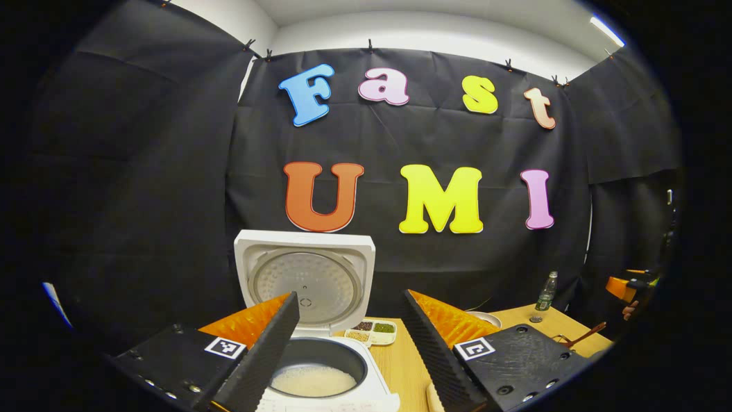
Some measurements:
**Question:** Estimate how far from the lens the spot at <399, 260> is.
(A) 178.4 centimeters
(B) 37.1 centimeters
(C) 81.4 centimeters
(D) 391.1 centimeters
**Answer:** C

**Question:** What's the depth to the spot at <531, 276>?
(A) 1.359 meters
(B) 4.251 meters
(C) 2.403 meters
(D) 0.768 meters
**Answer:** D

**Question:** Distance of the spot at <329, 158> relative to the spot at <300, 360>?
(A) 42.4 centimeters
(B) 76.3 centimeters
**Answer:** B

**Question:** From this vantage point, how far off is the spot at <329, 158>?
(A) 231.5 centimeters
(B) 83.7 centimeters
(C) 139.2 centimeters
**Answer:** B

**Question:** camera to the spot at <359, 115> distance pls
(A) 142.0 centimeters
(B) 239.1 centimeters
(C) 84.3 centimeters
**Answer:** C

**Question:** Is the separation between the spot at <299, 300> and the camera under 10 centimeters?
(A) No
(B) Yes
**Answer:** A

